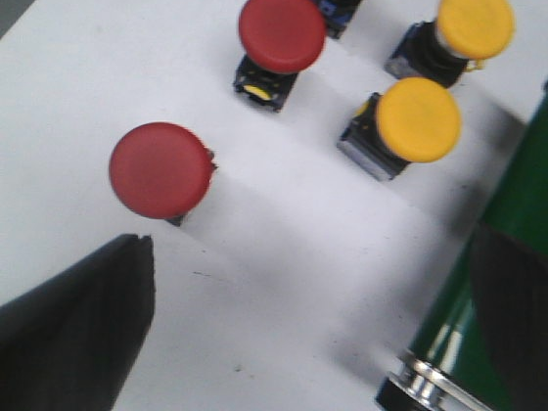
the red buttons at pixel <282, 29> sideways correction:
1.2 cm to the left
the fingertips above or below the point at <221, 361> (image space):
above
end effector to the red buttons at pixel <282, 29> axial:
11.5 cm
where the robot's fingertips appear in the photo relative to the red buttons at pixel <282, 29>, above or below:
below
